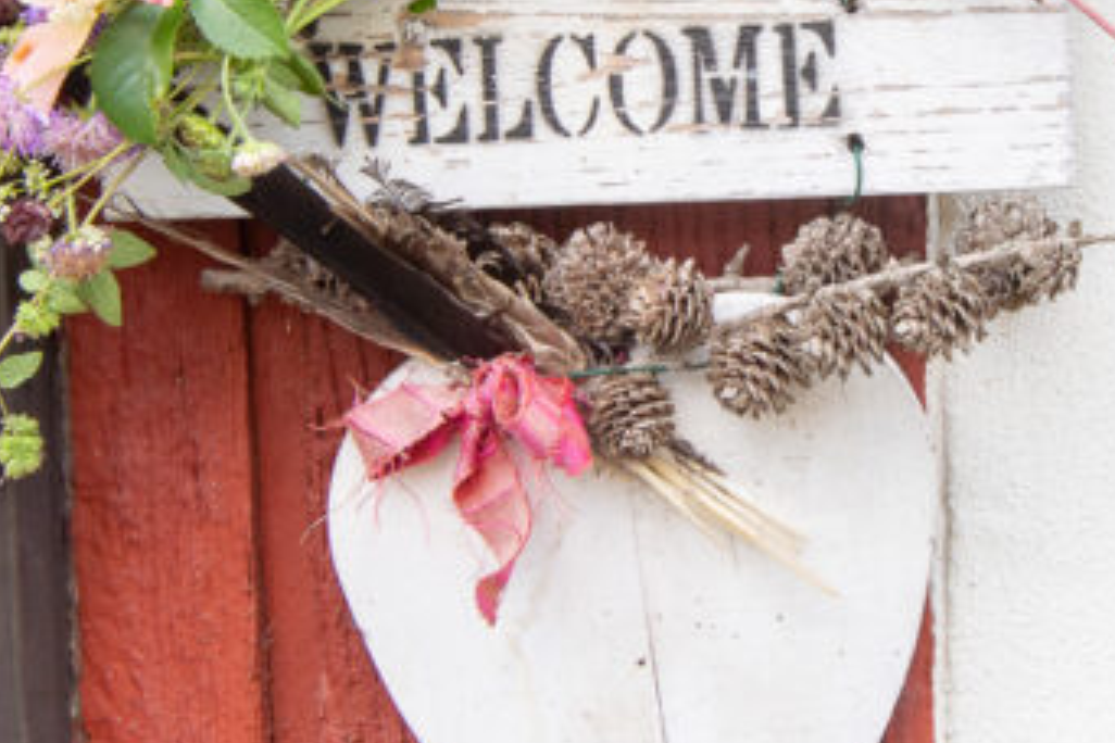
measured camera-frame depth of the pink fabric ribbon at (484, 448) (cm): 58
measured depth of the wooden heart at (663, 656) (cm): 61
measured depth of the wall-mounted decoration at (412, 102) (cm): 59
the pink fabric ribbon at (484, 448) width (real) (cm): 6
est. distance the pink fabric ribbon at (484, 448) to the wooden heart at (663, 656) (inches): 3
